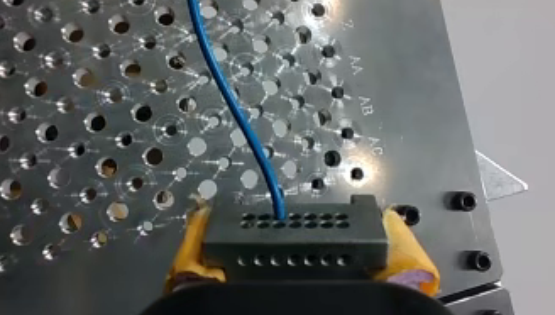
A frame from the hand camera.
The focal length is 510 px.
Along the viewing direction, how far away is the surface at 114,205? 0.226 m.
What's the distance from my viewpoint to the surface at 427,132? 0.250 m.
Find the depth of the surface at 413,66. 0.249 m.
